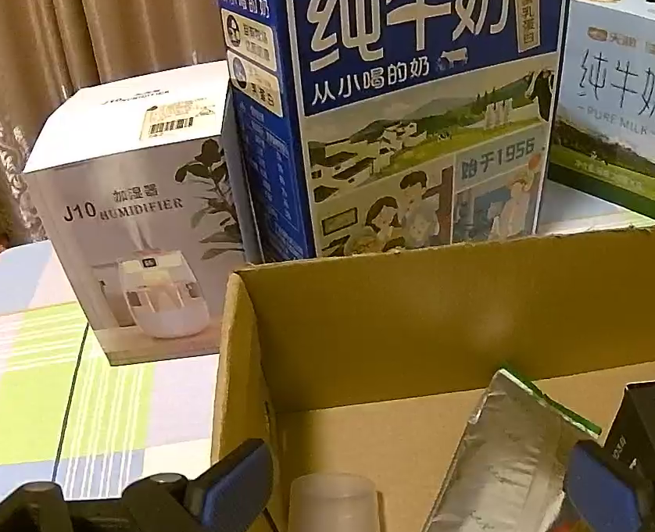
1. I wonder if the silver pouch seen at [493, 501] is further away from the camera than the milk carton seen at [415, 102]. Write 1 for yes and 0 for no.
0
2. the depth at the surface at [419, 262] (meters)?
0.307 m
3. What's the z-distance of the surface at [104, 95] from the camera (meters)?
0.383 m
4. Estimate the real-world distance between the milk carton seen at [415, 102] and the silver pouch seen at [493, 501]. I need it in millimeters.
235 mm
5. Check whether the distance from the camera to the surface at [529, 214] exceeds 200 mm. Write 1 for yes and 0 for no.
1
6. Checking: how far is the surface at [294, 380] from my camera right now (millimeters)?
361 mm
